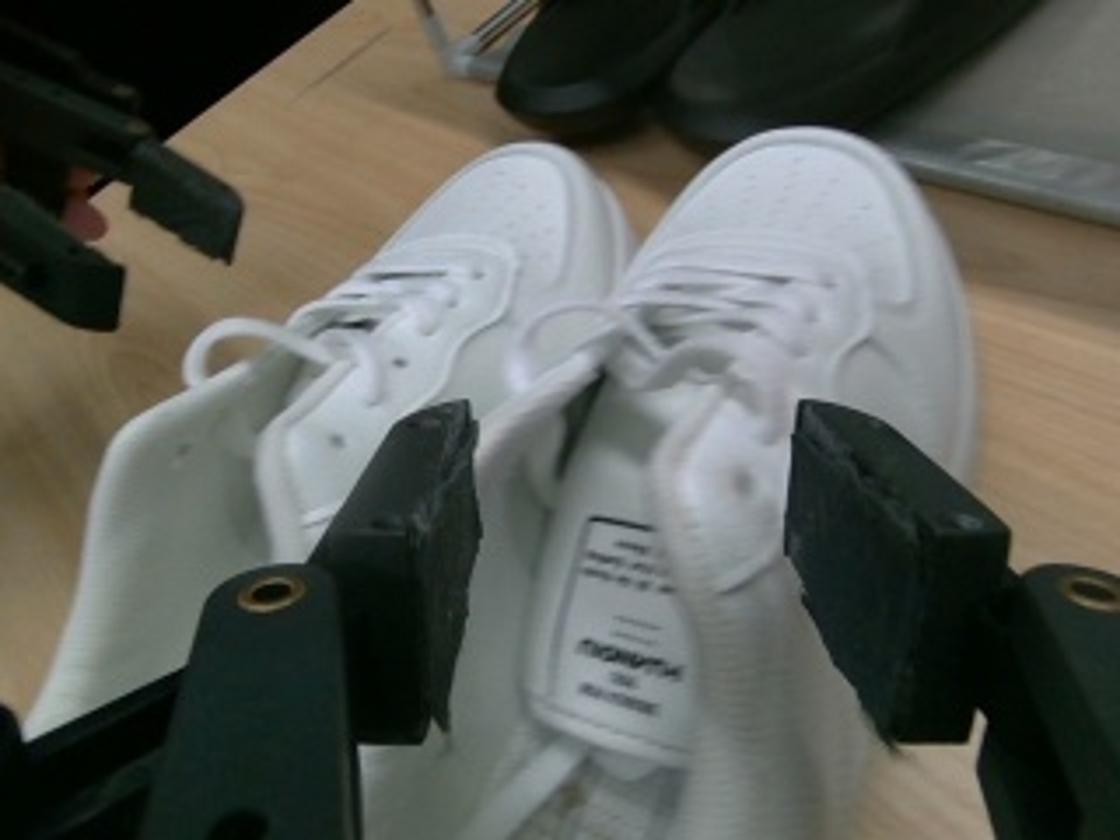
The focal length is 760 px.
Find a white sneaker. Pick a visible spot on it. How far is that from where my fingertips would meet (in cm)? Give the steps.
Where the fingertips would meet: at (632, 463), depth ≈ 11.2 cm
White sneaker: at (232, 467), depth ≈ 18.9 cm
Forward = object depth - fingertip depth = 18.9 - 11.2 = 7.7 cm
Right of the fingertips ≈ -9.4 cm
Down from the fingertips ≈ 0.5 cm
Distance = √(forward² + right² + down²) = √(7.7² + (-9.4)² + 0.5²) = 12.2 cm
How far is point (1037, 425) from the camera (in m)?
0.214
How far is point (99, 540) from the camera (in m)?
0.177
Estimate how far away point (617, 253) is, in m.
0.249
